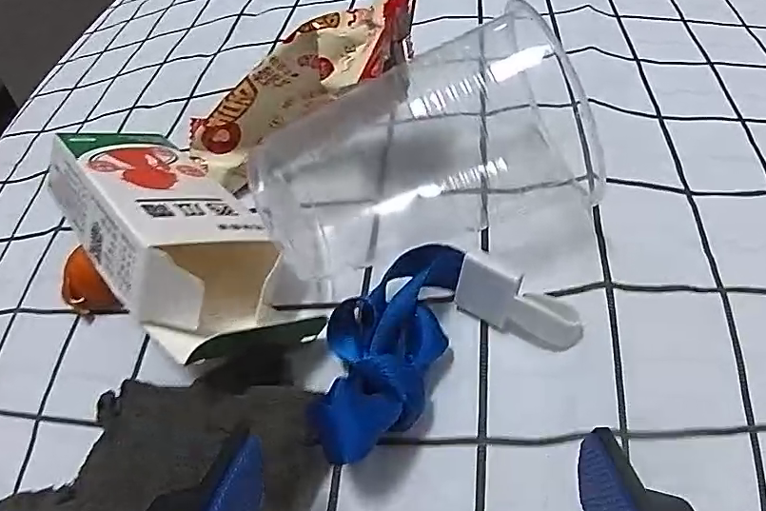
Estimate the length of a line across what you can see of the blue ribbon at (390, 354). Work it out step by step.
Actual span: about 3.1 cm
Endpoints: (328, 344), (437, 363)
Span in the image = sqrt((437 - 328)^2 + (363 - 344)^2) = 111 px
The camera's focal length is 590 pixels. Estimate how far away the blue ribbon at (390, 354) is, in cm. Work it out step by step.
Distance = focal length * actual span / span in the image = 590 * 3.1 / 111 = 16.5 cm
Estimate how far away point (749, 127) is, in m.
0.216
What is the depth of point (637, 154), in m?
0.211
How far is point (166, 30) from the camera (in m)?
0.352
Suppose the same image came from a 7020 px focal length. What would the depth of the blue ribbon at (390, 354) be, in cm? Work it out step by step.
Distance = focal length * actual span / span in the image = 7020 * 3.1 / 111 = 196.1 cm
